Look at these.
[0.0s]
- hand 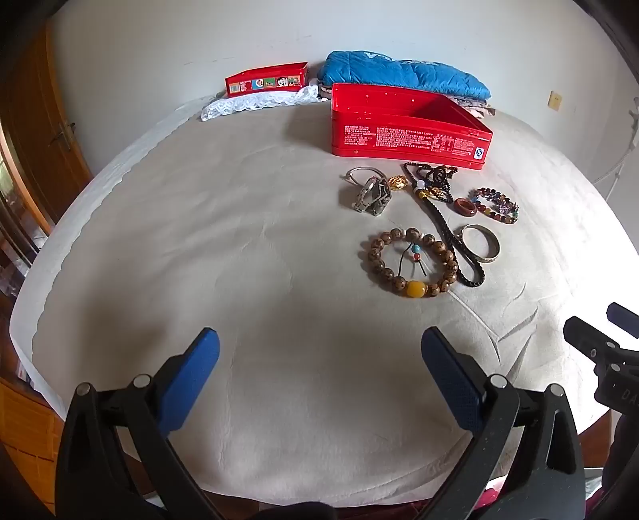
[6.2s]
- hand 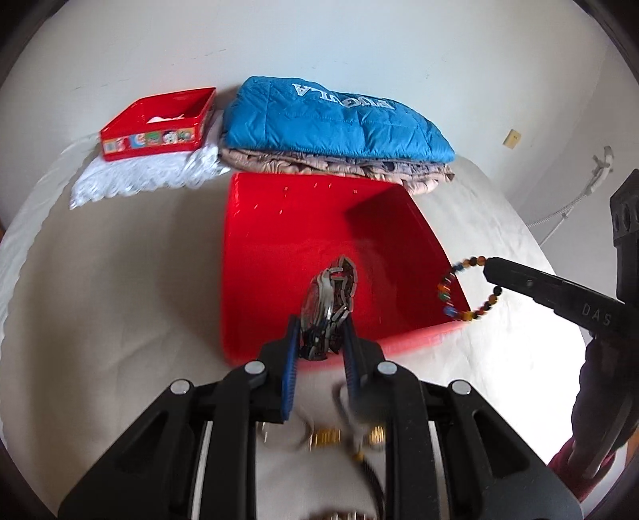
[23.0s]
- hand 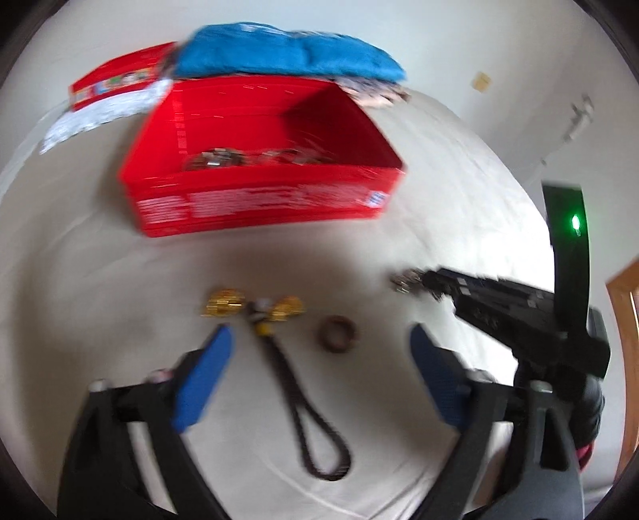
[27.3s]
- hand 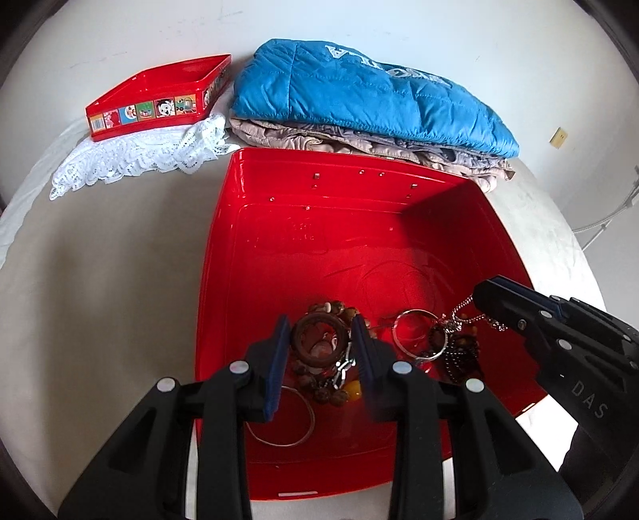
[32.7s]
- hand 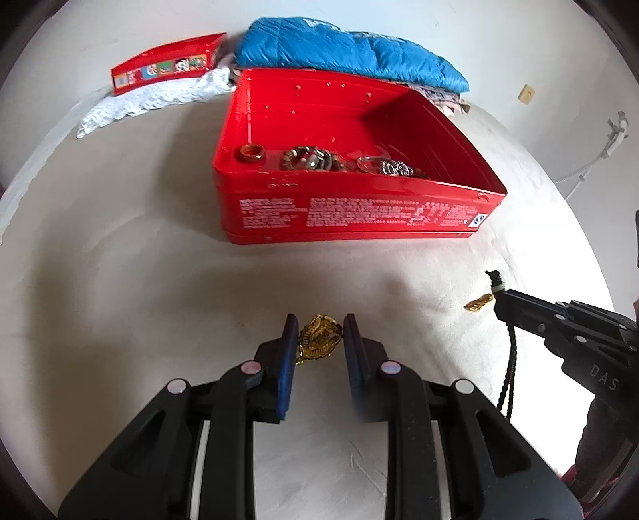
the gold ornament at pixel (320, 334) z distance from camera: 12 centimetres.
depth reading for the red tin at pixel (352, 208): 16 centimetres.
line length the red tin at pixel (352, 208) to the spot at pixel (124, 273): 18 centimetres.
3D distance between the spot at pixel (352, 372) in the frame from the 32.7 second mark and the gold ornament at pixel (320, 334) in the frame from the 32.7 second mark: 4 centimetres.
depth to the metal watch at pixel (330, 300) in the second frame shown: 11 centimetres.
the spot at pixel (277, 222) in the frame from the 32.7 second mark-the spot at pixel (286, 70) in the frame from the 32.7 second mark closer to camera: The spot at pixel (277, 222) in the frame from the 32.7 second mark.
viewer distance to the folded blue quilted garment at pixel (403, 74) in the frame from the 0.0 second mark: 46 centimetres.
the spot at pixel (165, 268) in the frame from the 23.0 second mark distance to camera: 17 centimetres.
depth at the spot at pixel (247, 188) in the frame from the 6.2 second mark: 30 centimetres.
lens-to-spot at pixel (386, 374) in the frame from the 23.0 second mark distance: 17 centimetres.
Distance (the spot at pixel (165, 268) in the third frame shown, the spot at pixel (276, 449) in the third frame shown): 16 centimetres.
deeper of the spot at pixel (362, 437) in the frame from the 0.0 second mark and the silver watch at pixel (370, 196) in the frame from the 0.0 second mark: The silver watch at pixel (370, 196) in the frame from the 0.0 second mark.
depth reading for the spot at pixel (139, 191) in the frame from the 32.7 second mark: 19 centimetres.
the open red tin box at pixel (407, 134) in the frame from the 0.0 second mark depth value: 29 centimetres.
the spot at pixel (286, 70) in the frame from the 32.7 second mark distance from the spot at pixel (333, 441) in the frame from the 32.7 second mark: 37 centimetres.
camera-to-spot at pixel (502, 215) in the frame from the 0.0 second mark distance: 25 centimetres.
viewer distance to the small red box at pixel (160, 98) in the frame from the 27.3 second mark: 23 centimetres.
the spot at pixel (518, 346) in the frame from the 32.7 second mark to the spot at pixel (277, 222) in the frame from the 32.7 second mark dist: 25 centimetres.
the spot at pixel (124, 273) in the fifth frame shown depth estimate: 15 centimetres.
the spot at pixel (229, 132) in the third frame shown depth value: 28 centimetres.
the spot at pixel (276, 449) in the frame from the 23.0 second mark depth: 13 centimetres.
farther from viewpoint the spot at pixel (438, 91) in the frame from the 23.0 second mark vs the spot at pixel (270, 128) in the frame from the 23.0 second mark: The spot at pixel (438, 91) in the frame from the 23.0 second mark.
